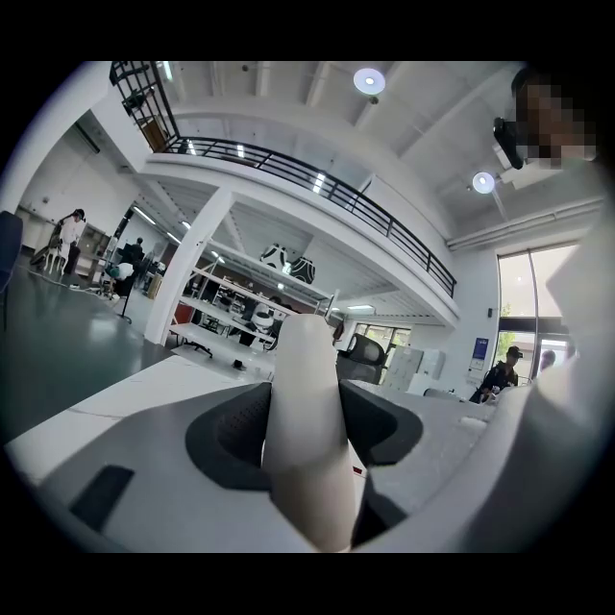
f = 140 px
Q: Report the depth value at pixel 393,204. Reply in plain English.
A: Depth: 2.67 m.
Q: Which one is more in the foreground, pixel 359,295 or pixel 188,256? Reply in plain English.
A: Looks like pixel 188,256.
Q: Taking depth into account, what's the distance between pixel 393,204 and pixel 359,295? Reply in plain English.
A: Roughly 2.51 m in a straight line.
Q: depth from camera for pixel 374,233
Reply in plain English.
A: Looks like 1.94 m.
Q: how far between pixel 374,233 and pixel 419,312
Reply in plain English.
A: About 2.74 m.
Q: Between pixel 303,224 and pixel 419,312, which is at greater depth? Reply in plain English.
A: Looks like pixel 419,312.
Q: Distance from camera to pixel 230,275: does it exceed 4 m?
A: Yes
